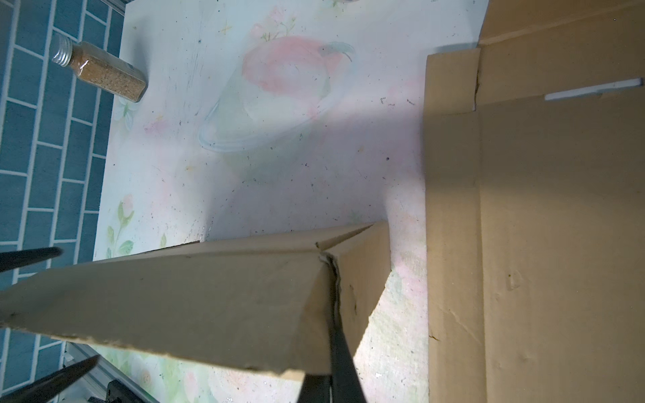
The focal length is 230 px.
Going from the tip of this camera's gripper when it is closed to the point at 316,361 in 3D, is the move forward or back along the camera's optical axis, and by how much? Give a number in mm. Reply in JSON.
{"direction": "back", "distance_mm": 21}

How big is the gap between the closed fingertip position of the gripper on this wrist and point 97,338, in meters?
0.098

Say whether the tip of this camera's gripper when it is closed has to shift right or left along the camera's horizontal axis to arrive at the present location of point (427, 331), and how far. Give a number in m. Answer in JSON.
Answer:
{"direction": "right", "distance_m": 0.099}

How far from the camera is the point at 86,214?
21.03 inches

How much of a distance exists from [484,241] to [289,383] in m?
0.270

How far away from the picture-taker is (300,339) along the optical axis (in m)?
0.074

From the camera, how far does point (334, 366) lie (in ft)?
0.239

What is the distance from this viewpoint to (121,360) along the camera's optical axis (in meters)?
0.436

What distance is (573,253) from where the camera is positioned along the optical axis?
184 millimetres

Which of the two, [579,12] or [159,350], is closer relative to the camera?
[159,350]

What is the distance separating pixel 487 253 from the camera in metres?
0.208

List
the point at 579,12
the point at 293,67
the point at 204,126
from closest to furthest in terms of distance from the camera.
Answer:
the point at 579,12
the point at 293,67
the point at 204,126

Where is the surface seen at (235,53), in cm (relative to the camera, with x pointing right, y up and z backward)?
(-14.5, 23.2, -35.8)

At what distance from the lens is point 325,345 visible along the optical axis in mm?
80

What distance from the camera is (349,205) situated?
26.6cm

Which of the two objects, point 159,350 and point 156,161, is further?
point 156,161

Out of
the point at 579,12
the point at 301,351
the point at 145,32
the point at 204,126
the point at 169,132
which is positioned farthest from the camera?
the point at 145,32

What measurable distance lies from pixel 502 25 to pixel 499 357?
267 millimetres

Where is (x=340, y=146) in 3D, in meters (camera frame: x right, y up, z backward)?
(0.015, 0.073, -0.275)

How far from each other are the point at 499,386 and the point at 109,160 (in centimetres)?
73.9

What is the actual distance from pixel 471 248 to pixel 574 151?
109 mm

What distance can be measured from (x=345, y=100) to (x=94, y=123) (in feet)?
2.046

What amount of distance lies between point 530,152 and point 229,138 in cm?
36.8

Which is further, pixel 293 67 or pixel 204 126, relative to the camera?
pixel 204 126

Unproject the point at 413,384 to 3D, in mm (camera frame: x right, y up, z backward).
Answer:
(85, -162, -227)

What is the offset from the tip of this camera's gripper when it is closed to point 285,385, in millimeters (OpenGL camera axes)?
(-53, -155, -192)

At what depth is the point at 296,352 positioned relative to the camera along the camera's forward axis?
71mm
